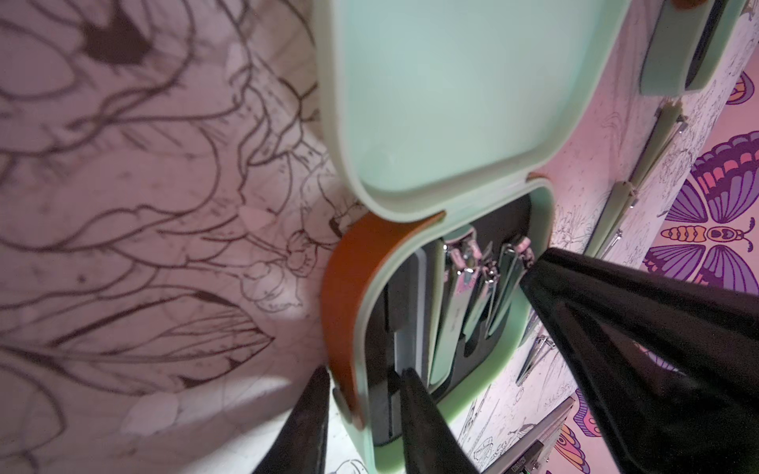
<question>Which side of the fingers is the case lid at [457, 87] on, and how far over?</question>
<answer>Should be 2.0 cm to the right.</answer>
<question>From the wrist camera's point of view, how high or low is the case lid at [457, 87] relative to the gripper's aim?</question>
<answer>About 8.8 cm up.</answer>
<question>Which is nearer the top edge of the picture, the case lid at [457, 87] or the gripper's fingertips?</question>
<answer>The case lid at [457, 87] is closer to the top edge than the gripper's fingertips.</answer>
